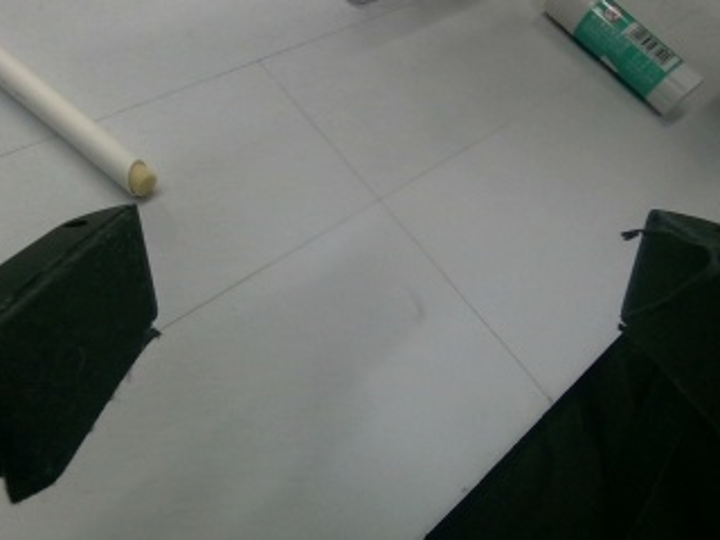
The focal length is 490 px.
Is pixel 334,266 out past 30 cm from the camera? no
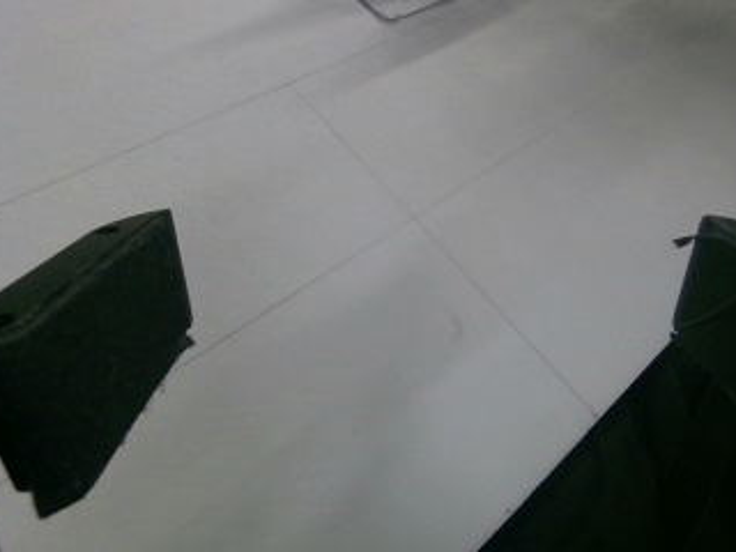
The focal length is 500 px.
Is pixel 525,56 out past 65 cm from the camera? no
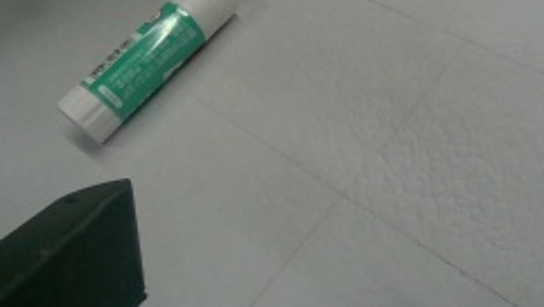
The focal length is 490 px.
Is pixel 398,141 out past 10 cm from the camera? yes
